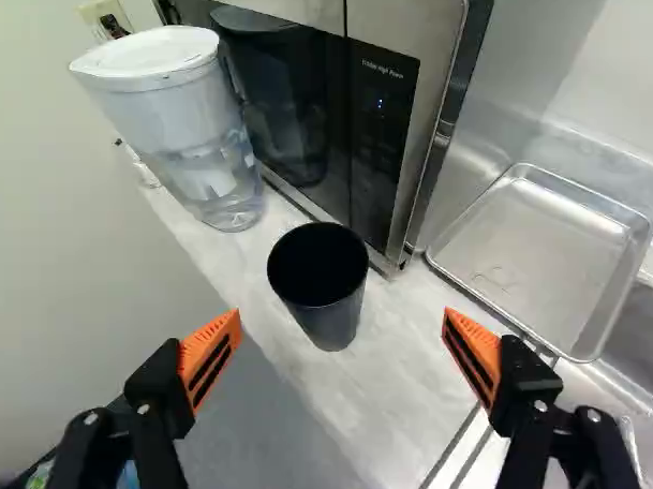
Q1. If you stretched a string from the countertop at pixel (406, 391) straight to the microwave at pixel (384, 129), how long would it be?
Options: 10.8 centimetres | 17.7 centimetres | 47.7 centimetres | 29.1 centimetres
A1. 29.1 centimetres

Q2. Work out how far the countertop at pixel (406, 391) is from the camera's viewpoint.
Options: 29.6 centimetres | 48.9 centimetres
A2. 29.6 centimetres

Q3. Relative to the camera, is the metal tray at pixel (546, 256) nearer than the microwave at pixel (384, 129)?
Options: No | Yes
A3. No

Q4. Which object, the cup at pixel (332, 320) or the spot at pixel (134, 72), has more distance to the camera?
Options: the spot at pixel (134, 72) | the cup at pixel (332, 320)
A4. the spot at pixel (134, 72)

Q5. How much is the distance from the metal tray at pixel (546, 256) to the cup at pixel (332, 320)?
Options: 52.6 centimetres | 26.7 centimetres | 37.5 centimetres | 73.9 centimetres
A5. 37.5 centimetres

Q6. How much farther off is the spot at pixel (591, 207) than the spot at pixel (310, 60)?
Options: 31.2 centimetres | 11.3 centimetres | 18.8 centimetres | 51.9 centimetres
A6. 18.8 centimetres

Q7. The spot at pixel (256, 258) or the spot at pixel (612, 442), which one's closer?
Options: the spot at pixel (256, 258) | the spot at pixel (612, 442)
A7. the spot at pixel (612, 442)

